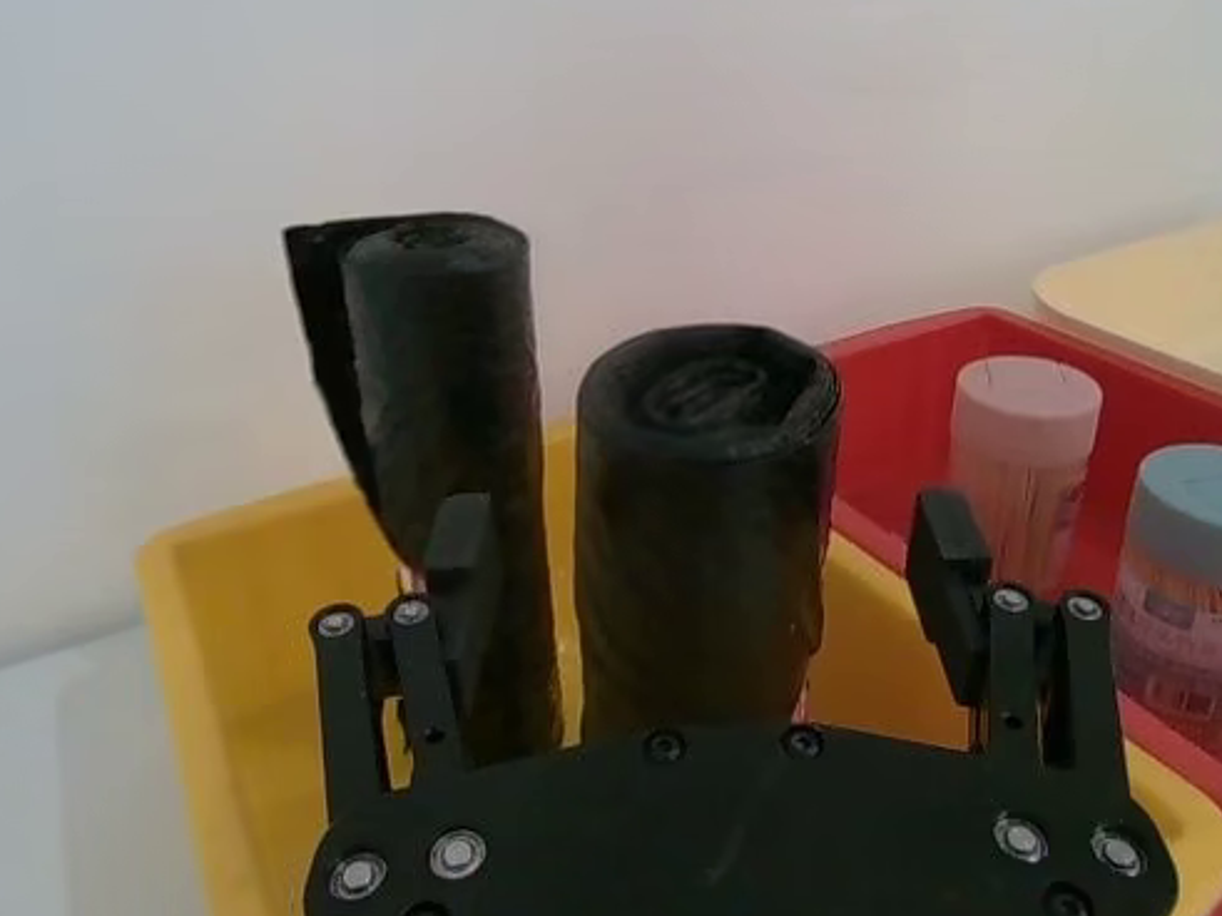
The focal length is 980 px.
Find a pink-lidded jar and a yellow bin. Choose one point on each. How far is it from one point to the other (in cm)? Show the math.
Pink-lidded jar: at (1026, 414), depth ~ 32.9 cm
Yellow bin: at (235, 581), depth ~ 29.2 cm
Difference in the image plane ~ 25.4 cm
Depth difference = 32.9 - 29.2 = 3.7 cm
Total distance = sqrt(difference in the image plane**2 + depth difference**2) = sqrt(25.4**2 + 3.7**2) = 25.7 cm
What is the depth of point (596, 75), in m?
0.36
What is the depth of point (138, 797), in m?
0.28
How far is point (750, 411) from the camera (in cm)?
16.4
